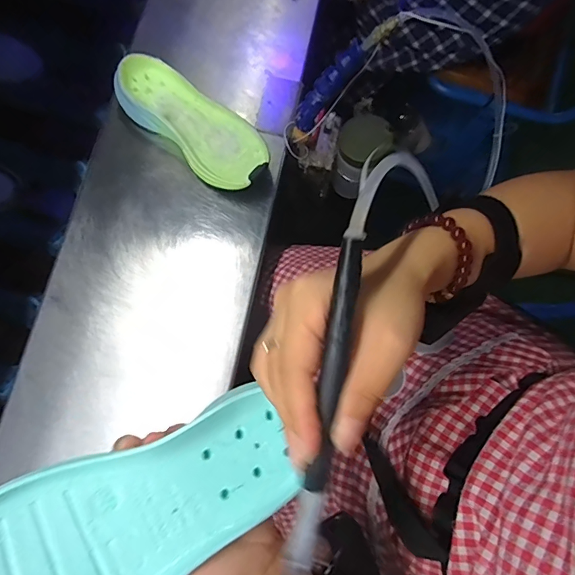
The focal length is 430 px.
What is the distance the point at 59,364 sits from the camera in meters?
0.489

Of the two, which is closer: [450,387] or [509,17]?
[450,387]

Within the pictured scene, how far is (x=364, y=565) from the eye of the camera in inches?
11.89

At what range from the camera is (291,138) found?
576mm

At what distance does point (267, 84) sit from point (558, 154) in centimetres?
91.3

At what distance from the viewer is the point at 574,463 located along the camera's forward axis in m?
0.233

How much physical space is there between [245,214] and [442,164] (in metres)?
0.896

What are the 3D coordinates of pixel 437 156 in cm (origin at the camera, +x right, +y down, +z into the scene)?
(43.5, -37.8, 125.1)

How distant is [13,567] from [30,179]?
548mm

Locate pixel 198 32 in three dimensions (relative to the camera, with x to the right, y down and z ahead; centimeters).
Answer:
(-12.6, -35.8, 60.7)

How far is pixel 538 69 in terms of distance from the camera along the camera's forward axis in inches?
33.27

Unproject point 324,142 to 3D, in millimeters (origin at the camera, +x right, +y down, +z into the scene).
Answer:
(54, -215, 638)

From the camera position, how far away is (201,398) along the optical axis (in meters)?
0.497

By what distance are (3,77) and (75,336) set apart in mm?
401

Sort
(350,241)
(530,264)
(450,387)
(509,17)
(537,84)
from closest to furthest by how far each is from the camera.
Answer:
(350,241) < (530,264) < (450,387) < (509,17) < (537,84)

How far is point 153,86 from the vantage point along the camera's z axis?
1.804 ft

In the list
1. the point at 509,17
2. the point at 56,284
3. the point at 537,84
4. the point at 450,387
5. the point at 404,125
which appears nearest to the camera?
the point at 450,387

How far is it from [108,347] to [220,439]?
0.281 metres

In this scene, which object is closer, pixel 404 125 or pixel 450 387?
pixel 450 387

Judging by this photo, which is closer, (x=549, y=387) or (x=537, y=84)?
(x=549, y=387)

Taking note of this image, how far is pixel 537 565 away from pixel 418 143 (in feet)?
3.786

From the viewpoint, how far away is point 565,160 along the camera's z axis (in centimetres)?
113.8

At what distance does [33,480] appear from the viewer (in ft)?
0.743
